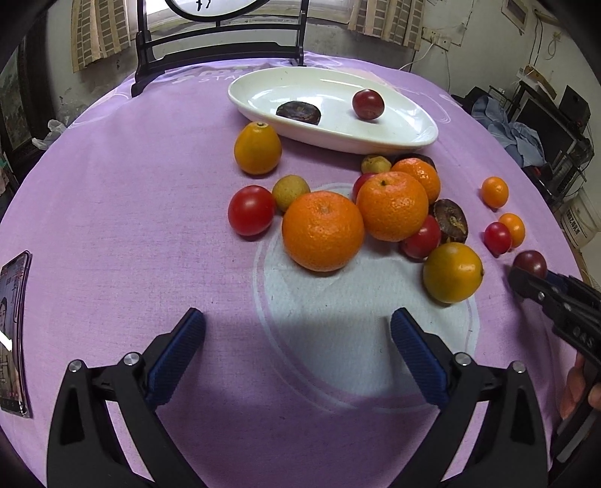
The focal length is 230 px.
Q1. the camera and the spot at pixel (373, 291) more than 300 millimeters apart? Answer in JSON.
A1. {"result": false}

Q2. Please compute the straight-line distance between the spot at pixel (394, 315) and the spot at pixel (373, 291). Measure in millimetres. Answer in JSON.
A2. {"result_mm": 25}

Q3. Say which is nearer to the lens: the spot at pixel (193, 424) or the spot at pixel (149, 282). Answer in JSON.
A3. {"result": "spot at pixel (193, 424)"}

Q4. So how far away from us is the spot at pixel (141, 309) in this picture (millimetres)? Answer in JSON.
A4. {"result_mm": 110}

